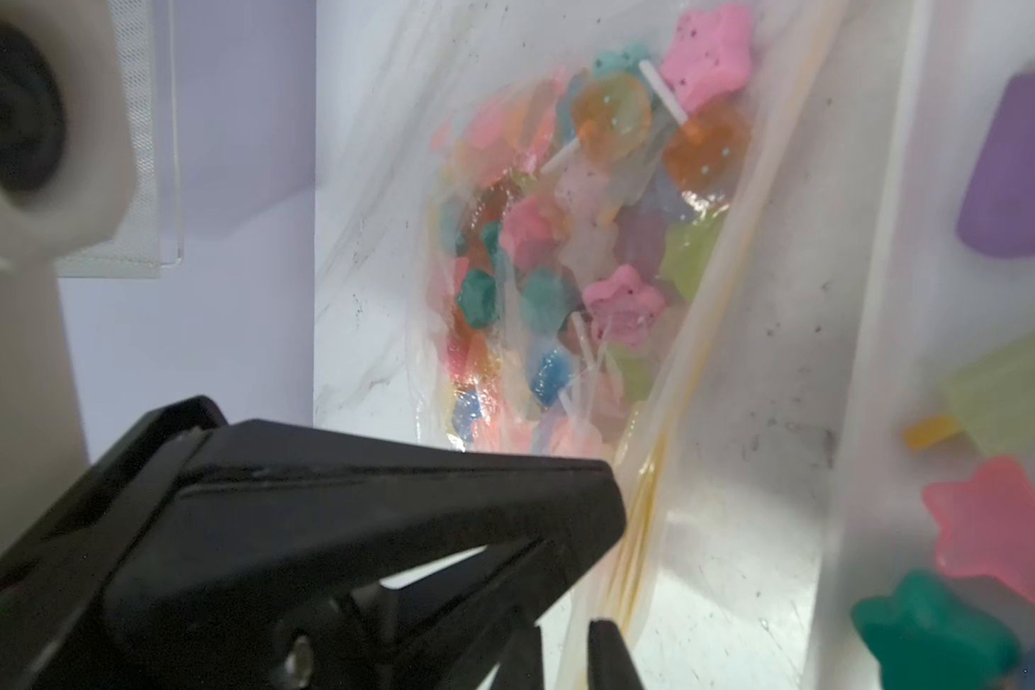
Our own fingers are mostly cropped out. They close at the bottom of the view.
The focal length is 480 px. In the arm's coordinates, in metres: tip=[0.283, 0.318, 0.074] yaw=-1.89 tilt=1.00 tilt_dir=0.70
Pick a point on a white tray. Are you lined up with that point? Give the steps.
White tray: pixel (952, 302)
Going straight down, the gripper lands at: (730, 576)
Offset right in the image ≈ 0.049 m
Offset up in the image ≈ 0.063 m
Image right, in the arm's axes = (cos(yaw), sin(yaw)) = (cos(-1.89), sin(-1.89)) = (-0.314, -0.949)
Image up, in the arm's axes = (-sin(yaw), cos(yaw)) = (0.949, -0.314)
Move = offset right * image right + offset up * image up = 0.049 * (-0.314, -0.949) + 0.063 * (0.949, -0.314) = (0.044, -0.066) m
Target = tip + move = (0.283, 0.318) + (0.044, -0.066) = (0.327, 0.252) m
Length of the move = sqrt(0.044^2 + (-0.066)^2) = 0.079 m
Lined up (within 0.02 m)? 0.079 >= 0.02, so no
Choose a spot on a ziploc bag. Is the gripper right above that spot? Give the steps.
Ziploc bag: pixel (597, 193)
Going straight down, the gripper lands at: (730, 576)
Offset right in the image ≈ -0.040 m
Offset up in the image ≈ 0.106 m
Image right, in the arm's axes = (cos(yaw), sin(yaw)) = (cos(-1.89), sin(-1.89)) = (-0.314, -0.949)
Image up, in the arm's axes = (-sin(yaw), cos(yaw)) = (0.949, -0.314)
Move = offset right * image right + offset up * image up = -0.040 * (-0.314, -0.949) + 0.106 * (0.949, -0.314) = (0.113, 0.005) m
Target = tip + move = (0.283, 0.318) + (0.113, 0.005) = (0.396, 0.323) m
Length of the move = sqrt(0.113^2 + 0.005^2) = 0.113 m
Lined up (within 0.02 m)? 0.113 >= 0.02, so no
